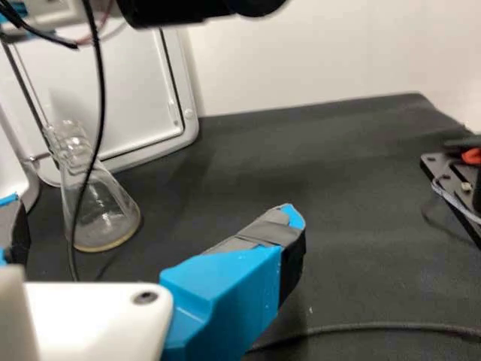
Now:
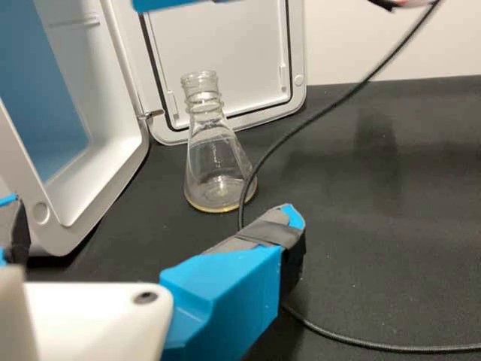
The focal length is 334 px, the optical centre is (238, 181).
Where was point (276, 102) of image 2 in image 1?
[169, 136]
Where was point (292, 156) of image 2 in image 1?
[182, 186]
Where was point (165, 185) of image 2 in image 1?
[52, 229]
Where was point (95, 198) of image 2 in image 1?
out of view
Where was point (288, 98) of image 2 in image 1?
[181, 131]
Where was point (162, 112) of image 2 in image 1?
[49, 155]
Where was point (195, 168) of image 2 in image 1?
[73, 212]
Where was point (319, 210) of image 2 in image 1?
[197, 236]
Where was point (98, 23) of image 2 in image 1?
out of view
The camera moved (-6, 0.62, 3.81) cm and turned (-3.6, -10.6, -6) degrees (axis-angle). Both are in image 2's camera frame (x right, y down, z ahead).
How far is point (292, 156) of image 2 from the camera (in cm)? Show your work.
In image 1: (182, 186)
Lens distortion: small
Without the rotation = (182, 186) rotated by (3.6, 10.6, 6) degrees = (245, 162)
Shift in x = 245 - 292 = -47 px
Pixels from centre = 245 - 238 = 7 px
Depth = (focal length * move right - pixels from centre * move ahead) / shift = (334 * (-6) - 7 * 3.81) / (-47) = (-2004 - 26.67) / (-47) = -2030.67 / (-47) = 43.2 cm
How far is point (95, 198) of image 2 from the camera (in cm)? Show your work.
In image 1: out of view, so can't triangulate
Depth by eye ≈ 35.4 cm
